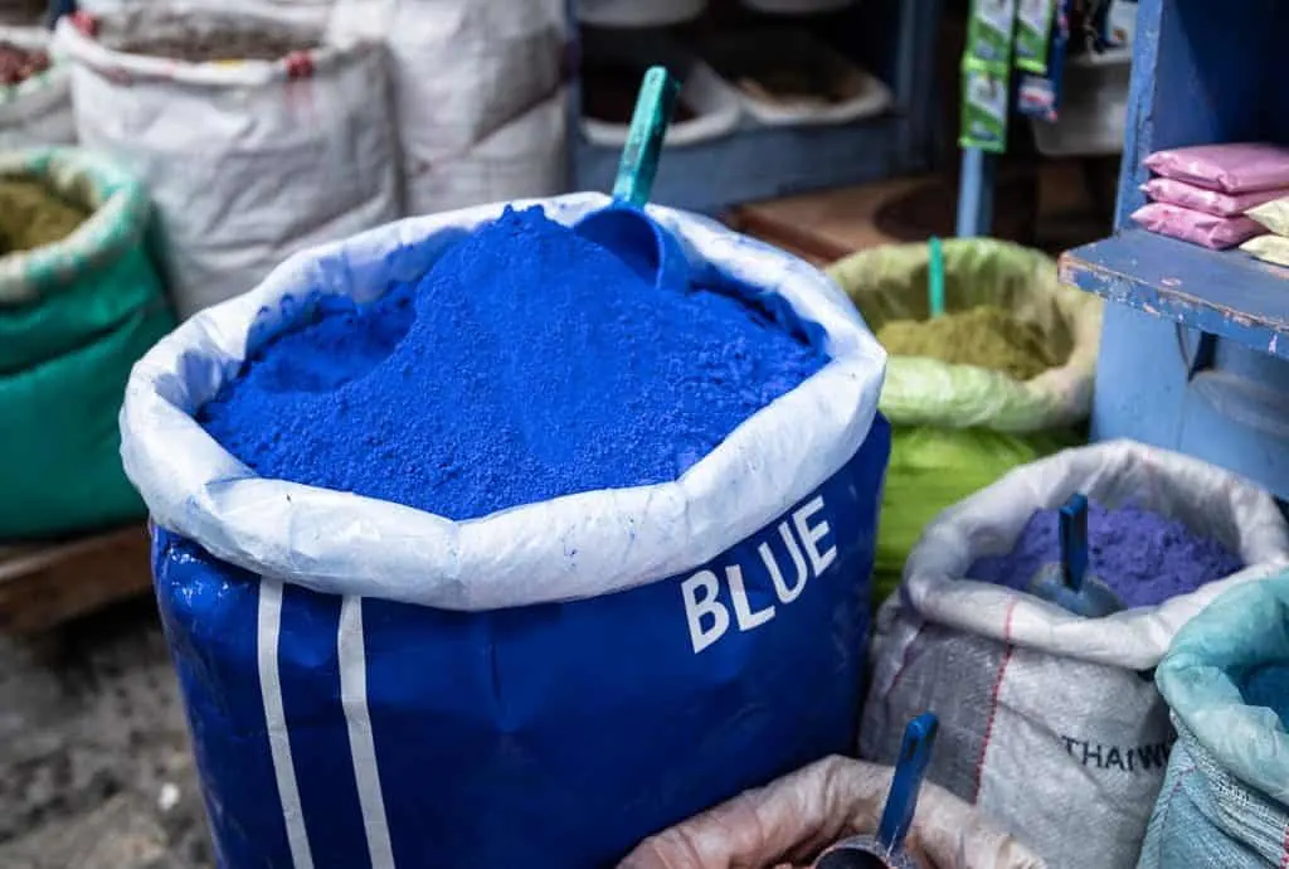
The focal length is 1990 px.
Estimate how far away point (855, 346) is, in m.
1.760
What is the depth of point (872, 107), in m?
3.076
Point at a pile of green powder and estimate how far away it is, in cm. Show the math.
Location: (973, 340)
Opposite edges: (878, 330), (1061, 360)
Span in the image = √((1061 − 878)² + (360 − 330)²) = 185 px
Actual span ≈ 20.5 cm
Depth = focal length × actual span / span in the image = 1990 × 20.5 / 185 = 220.5 cm
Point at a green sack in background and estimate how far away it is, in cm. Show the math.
Location: (968, 398)
Opposite edges: (878, 602), (1007, 243)
Span in the image = √((1007 − 878)² + (602 − 243)²) = 381 px
Actual span ≈ 39.4 cm
Depth = focal length × actual span / span in the image = 1990 × 39.4 / 381 = 205.8 cm
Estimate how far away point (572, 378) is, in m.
1.692
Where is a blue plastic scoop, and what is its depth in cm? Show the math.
Location: (636, 193)
Opposite edges: (638, 272), (651, 68)
Span in the image = √((651 − 638)² + (272 − 68)²) = 204 px
Actual span ≈ 19.5 cm
Depth = focal length × actual span / span in the image = 1990 × 19.5 / 204 = 190.2 cm
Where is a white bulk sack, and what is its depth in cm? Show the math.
Location: (238, 145)
Opposite edges: (73, 88), (395, 202)
Span in the image = √((395 − 73)² + (202 − 88)²) = 342 px
Actual span ≈ 41.6 cm
Depth = focal length × actual span / span in the image = 1990 × 41.6 / 342 = 242.1 cm
